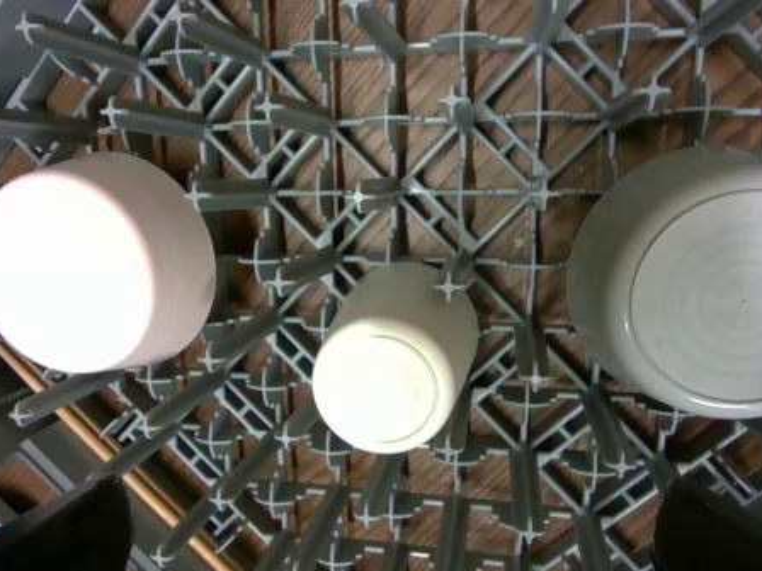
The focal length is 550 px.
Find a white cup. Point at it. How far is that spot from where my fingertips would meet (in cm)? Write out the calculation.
Where the fingertips would meet: at (390, 506), depth ≈ 9.5 cm
White cup: at (92, 240), depth ≈ 25.3 cm
Forward = object depth - fingertip depth = 25.3 - 9.5 = 15.8 cm
Right of the fingertips ≈ -13.7 cm
Down from the fingertips ≈ -6.4 cm
Straight-line distance = sqrt(forward^2 + right^2 + down^2) = sqrt(15.8^2 + (-13.7)^2 + (-6.4)^2) = 21.9 cm
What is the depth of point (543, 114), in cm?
27.5
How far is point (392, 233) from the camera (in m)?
0.303
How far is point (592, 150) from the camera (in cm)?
28.2
